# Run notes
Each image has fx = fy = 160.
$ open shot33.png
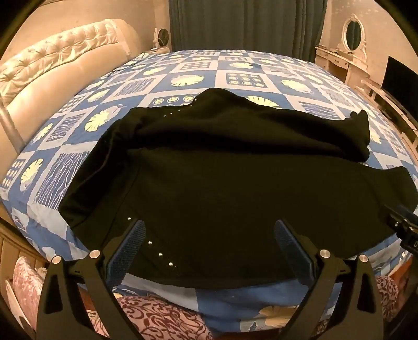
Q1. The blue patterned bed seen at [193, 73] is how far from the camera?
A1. 56.0 centimeters or so.

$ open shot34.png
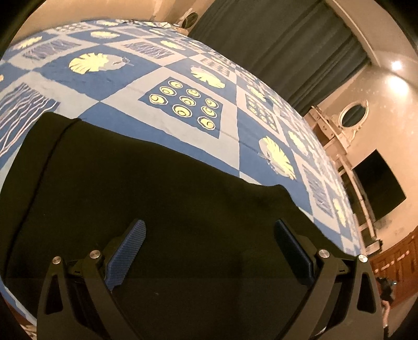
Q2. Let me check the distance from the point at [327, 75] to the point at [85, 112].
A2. Roughly 359.1 centimeters in a straight line.

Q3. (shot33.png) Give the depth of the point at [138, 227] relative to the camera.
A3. Approximately 9.9 centimeters.

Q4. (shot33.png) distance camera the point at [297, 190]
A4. I'd say 21.9 centimeters.

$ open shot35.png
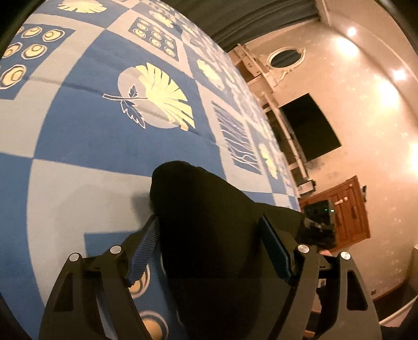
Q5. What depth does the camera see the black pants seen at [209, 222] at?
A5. Looks like 9.7 centimeters.

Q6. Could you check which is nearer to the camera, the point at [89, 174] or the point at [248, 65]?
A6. The point at [89, 174], it seems.

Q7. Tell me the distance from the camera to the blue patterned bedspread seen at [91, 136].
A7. 9.7 centimeters or so.

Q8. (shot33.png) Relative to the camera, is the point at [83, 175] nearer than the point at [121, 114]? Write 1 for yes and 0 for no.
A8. 1

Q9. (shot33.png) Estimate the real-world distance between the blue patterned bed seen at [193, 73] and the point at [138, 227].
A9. It comes to 64.5 centimeters.

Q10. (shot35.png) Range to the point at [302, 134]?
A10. Estimated at 163.4 centimeters.

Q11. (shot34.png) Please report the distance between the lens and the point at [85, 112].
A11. It's about 14.2 centimeters away.

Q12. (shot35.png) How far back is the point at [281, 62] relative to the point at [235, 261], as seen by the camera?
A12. About 200.1 centimeters.

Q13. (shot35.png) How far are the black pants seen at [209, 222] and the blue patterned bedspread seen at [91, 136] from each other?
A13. approx 10.9 centimeters

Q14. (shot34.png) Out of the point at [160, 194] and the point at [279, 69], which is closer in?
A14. That's the point at [160, 194].

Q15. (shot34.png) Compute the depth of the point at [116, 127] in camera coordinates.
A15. 15.9 centimeters or so.

